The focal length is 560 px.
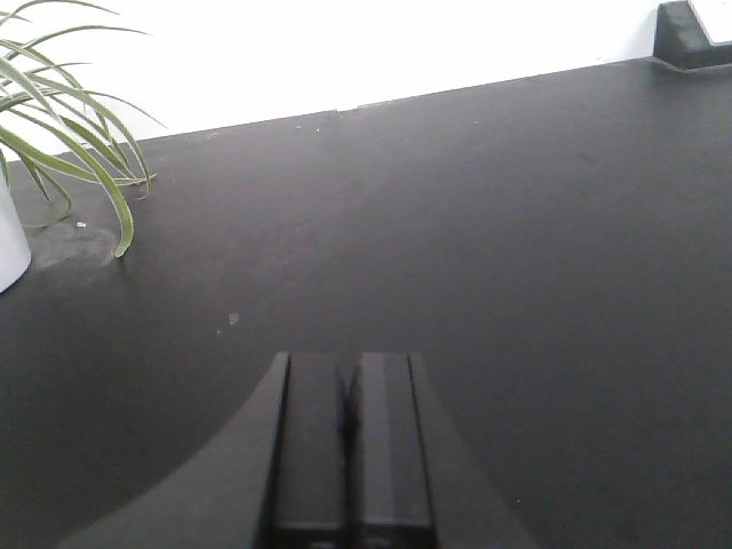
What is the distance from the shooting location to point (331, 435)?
9.4 centimetres

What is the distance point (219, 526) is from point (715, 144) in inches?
22.78

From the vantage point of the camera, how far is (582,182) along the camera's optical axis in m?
0.495

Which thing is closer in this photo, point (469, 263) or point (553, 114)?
point (469, 263)

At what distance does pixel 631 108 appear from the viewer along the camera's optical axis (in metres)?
0.634

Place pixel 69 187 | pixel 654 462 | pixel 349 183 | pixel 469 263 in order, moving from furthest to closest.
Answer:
pixel 69 187 → pixel 349 183 → pixel 469 263 → pixel 654 462

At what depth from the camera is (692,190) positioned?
450mm

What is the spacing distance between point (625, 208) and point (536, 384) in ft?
0.693

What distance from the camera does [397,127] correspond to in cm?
71.3

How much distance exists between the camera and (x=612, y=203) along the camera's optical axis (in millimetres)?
455

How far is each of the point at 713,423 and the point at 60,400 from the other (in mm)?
358

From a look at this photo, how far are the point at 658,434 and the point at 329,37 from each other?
671 millimetres

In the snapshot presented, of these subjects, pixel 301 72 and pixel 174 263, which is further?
pixel 301 72

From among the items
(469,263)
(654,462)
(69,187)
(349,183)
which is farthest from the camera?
(69,187)

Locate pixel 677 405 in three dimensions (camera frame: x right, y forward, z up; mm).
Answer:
(156, 273, -75)

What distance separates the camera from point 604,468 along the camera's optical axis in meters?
0.248

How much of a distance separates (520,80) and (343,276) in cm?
52.9

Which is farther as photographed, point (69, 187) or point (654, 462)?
point (69, 187)

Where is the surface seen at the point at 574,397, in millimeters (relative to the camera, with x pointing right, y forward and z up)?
(112, 286, -75)

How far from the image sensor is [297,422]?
0.315 ft

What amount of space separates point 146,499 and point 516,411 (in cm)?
24.2

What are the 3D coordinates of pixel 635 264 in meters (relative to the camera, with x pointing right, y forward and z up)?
(0.188, 0.378, -0.011)

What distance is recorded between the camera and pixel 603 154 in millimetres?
536
